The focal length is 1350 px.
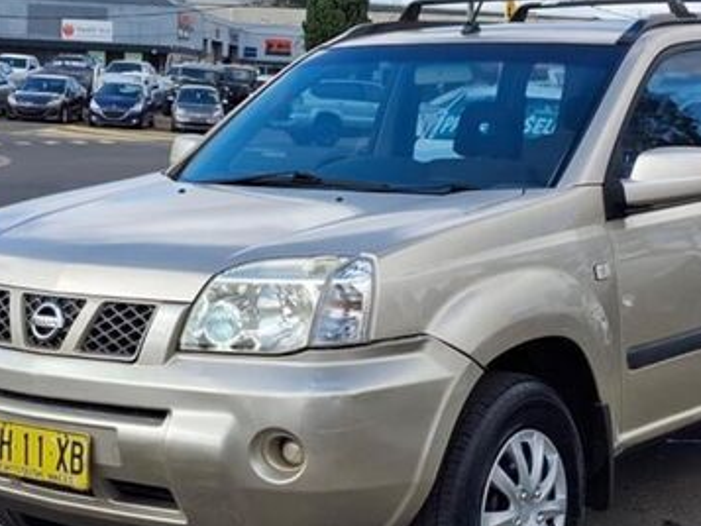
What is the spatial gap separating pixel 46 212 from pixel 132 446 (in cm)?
110

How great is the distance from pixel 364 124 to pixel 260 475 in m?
1.87

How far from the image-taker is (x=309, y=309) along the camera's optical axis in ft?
11.5

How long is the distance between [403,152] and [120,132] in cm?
3234

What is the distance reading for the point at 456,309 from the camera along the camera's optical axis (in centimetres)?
370

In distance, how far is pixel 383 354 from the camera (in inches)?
139

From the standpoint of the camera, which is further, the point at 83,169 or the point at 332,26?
the point at 332,26

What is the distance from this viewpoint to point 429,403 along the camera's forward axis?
3.56m

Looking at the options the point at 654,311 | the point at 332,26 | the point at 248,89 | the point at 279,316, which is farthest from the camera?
the point at 332,26

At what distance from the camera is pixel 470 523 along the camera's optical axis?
3701 mm

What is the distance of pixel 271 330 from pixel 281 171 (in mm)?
1304

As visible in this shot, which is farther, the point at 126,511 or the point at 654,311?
the point at 654,311

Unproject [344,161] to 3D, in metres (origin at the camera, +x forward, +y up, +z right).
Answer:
(4.70, 0.35, -0.02)

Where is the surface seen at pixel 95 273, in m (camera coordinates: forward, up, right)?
(3.68, -0.03, -0.69)

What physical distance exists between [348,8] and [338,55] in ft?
195

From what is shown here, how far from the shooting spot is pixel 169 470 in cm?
349

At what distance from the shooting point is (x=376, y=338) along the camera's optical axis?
3.51 meters

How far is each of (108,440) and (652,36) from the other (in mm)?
2436

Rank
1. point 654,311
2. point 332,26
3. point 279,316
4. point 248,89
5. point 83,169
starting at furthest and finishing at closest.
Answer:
point 332,26 → point 248,89 → point 83,169 → point 654,311 → point 279,316

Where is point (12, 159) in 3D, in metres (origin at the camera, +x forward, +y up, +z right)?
(24.24, 1.84, -6.03)

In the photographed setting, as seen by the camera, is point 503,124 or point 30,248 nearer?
point 30,248

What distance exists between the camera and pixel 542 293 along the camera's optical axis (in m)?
3.94

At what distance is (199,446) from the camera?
344 cm
